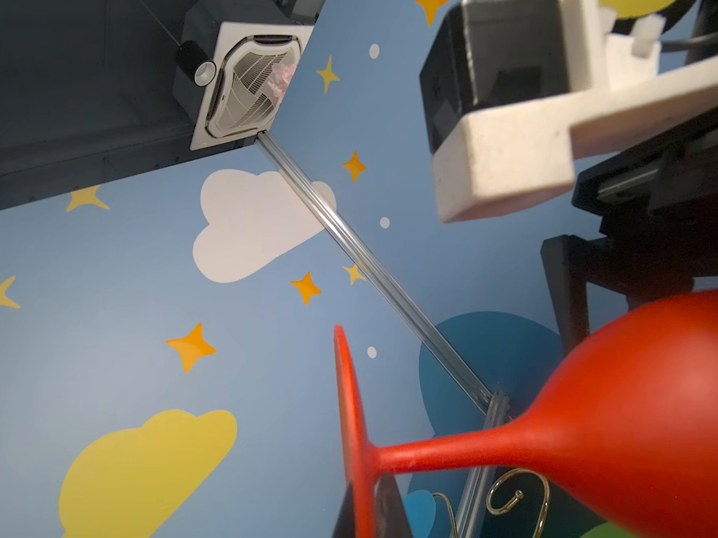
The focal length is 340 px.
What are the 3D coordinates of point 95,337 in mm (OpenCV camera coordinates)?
(-341, 84, 445)

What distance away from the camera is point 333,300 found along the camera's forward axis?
2.276 ft

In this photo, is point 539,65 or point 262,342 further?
point 262,342

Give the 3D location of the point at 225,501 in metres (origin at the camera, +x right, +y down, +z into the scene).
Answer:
(-0.177, 0.290, 0.438)

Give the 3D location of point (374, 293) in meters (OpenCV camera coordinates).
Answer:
(0.036, 0.056, 0.773)

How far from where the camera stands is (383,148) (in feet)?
2.321

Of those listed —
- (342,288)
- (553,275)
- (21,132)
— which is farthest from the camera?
(21,132)

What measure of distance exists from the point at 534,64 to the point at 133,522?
532 millimetres

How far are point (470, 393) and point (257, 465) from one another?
21.04 inches

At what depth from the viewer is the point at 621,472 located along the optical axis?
0.080m

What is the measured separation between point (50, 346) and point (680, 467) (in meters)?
0.565

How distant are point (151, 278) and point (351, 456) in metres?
0.535

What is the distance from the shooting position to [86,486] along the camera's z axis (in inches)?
14.74

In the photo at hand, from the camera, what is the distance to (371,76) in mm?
667

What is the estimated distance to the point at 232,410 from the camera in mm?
493

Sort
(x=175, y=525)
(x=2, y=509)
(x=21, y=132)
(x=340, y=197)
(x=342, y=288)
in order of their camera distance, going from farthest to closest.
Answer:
(x=21, y=132), (x=340, y=197), (x=342, y=288), (x=175, y=525), (x=2, y=509)

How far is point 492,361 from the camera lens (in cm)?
78.4

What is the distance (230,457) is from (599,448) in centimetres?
49.5

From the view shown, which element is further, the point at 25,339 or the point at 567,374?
the point at 25,339

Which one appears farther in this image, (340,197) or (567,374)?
(340,197)

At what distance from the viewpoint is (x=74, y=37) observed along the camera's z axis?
1593mm

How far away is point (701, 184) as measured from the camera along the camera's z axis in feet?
0.305

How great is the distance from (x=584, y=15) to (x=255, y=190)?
0.690 m
